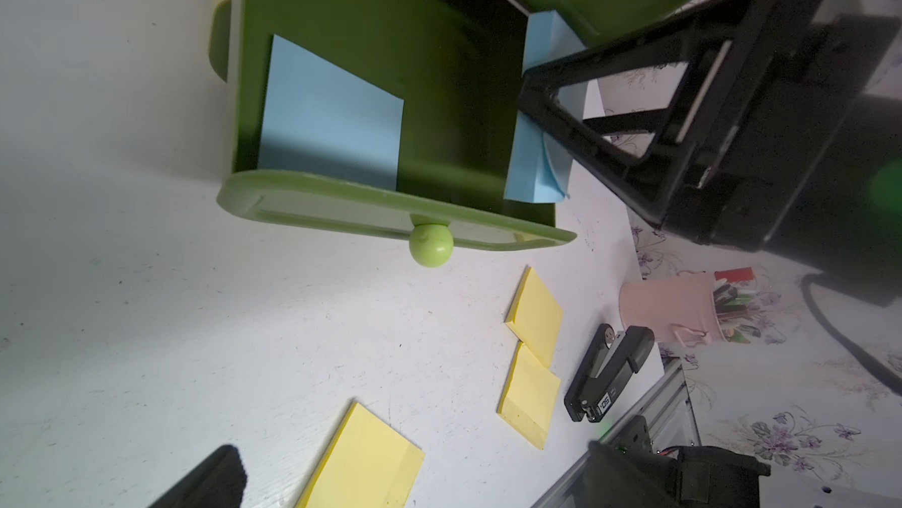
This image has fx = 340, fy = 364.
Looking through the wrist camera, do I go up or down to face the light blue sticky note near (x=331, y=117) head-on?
Direction: up.

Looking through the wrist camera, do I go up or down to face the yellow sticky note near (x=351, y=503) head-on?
Direction: down.

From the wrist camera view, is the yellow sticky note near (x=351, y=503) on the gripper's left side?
Yes.

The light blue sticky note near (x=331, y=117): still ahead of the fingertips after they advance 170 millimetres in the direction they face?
No.

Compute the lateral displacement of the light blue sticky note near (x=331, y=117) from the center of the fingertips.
I'd say 47 millimetres left.

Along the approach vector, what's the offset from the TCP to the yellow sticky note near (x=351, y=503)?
Roughly 76 millimetres ahead of the tips.

